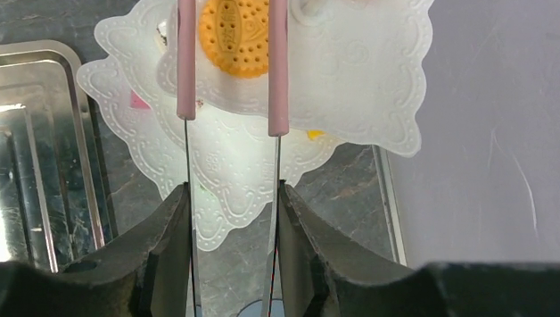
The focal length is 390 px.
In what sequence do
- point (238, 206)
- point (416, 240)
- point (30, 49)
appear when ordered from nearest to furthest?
point (238, 206), point (30, 49), point (416, 240)

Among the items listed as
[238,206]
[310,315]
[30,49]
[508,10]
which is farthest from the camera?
[30,49]

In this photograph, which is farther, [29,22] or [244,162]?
[29,22]

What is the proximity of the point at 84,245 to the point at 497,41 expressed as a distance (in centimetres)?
46.0

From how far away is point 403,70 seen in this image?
226mm

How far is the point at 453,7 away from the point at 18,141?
1.584 ft

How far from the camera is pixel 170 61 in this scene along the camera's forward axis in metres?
0.187

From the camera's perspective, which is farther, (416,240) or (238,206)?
(416,240)

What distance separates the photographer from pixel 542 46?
341mm

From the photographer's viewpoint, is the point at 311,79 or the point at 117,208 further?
the point at 117,208

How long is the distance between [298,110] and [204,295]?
30.9 centimetres

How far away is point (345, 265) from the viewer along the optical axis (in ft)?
0.250

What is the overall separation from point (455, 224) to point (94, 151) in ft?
1.369

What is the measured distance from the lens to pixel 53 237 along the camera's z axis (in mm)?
389

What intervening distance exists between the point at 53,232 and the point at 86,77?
0.170 m

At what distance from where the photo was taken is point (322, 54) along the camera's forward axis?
0.705 feet

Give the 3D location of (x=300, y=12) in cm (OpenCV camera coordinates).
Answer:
(1.1, -8.0, 21.2)

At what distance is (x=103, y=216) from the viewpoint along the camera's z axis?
40.4cm

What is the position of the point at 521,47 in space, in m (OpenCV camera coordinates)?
(0.210, -0.097, 0.357)

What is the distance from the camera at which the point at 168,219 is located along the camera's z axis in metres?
0.102

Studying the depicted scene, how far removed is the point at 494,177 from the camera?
408 mm

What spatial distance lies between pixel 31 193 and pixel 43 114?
8.6cm

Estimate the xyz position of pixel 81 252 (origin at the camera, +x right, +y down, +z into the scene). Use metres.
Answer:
(-0.214, 0.101, 0.396)
